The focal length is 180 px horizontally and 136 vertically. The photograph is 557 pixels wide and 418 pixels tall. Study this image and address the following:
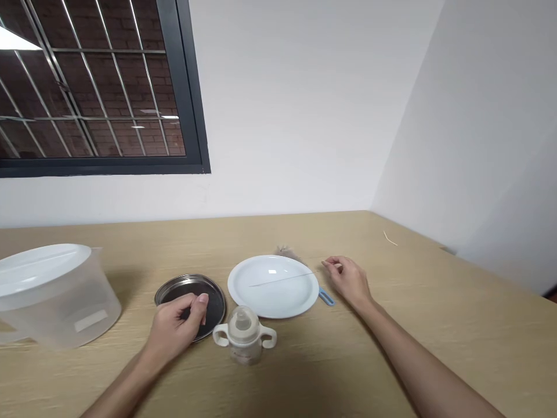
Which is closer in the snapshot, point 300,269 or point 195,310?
point 195,310

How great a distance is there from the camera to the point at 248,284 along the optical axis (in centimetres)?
42.6

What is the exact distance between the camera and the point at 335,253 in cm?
64.3

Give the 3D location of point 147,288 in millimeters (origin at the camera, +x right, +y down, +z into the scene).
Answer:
(-332, 265, 413)

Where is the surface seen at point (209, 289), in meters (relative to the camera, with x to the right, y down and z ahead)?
(-0.190, 0.290, 0.469)

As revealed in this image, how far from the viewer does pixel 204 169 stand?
751 mm

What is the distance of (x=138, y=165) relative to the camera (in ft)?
2.30

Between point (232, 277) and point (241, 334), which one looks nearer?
point (241, 334)

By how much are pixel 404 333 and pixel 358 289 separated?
3.69 inches

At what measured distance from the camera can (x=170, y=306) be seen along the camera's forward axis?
0.25 m

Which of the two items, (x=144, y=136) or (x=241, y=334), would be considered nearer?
(x=241, y=334)

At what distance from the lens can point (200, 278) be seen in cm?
43.5

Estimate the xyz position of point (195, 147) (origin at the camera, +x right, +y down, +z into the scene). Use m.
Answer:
(-0.351, -0.345, 0.711)

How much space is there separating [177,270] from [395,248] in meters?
0.73

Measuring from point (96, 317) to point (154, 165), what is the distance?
27.49 inches

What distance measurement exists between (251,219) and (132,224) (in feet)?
1.46

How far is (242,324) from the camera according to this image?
0.26 meters

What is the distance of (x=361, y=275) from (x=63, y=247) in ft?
1.85

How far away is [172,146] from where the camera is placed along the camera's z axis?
1.29m

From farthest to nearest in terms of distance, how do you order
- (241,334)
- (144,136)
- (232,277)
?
1. (144,136)
2. (232,277)
3. (241,334)

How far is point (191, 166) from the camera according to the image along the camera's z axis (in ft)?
2.44

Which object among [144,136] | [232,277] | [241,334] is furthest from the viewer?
[144,136]

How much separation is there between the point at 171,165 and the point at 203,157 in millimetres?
155
